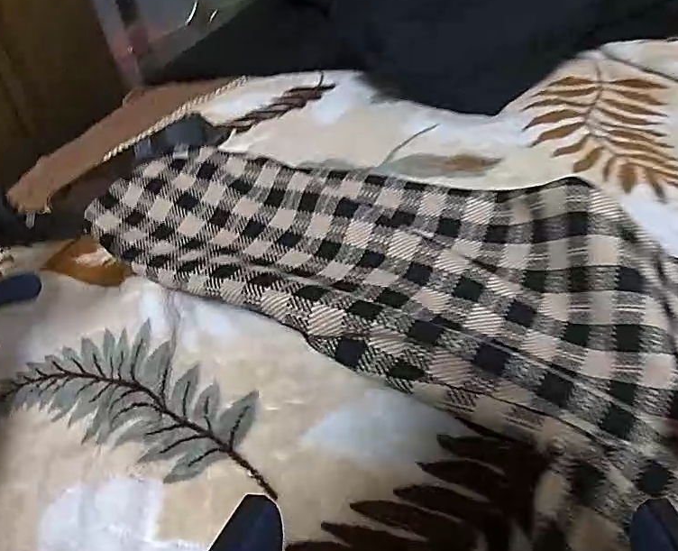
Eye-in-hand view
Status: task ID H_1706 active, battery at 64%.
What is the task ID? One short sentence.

The task ID is H_1706.

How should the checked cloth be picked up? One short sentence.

Pinch a loose fold of the cloth and lift it gently.

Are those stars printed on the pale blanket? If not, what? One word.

Leaves

Which sits further from the lens, the leaf-print blanket @ (123, 528) or pixel (337, 139)?

pixel (337, 139)

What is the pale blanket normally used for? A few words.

Keeping someone warm

